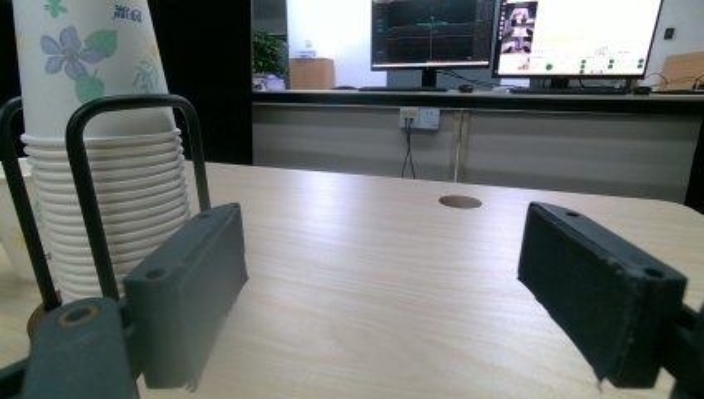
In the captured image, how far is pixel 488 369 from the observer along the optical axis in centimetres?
17.6

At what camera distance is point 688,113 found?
124.4cm

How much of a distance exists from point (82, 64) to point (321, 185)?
0.341 metres

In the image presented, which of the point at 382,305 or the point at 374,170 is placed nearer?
the point at 382,305

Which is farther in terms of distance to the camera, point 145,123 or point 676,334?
point 145,123

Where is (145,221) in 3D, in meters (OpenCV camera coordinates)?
(-0.106, 0.012, 0.185)

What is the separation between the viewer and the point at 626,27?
55.00 inches

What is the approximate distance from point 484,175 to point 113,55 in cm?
151.6

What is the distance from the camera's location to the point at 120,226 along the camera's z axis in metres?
0.177

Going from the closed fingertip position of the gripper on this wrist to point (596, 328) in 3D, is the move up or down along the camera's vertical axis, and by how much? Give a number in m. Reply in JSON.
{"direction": "down", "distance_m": 0.019}

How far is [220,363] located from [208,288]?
13.3 centimetres

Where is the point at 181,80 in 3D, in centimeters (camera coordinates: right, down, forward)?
(-61.3, -42.7, 129.9)

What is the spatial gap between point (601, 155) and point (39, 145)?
5.357 ft

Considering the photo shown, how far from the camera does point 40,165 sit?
6.54 inches

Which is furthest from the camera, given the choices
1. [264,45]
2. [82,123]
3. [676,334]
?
[264,45]

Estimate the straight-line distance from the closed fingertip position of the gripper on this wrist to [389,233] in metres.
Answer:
0.227

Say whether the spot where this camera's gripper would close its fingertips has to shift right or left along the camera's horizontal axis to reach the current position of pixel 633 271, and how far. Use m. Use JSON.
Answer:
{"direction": "right", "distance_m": 0.041}

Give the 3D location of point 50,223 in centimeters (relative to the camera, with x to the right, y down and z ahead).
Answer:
(-14.8, 1.2, 17.6)

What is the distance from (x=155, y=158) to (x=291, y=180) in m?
0.330

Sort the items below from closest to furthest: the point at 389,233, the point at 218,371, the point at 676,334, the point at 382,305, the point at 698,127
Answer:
the point at 676,334 → the point at 218,371 → the point at 382,305 → the point at 389,233 → the point at 698,127

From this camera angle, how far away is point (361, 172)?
66.10 inches

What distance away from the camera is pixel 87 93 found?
16.3 cm

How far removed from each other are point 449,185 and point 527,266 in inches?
16.09

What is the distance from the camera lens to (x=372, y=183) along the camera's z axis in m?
0.496

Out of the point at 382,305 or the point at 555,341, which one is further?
the point at 382,305

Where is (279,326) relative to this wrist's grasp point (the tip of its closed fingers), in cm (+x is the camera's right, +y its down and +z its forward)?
(-5.0, 6.7, 9.6)

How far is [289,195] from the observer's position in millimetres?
448
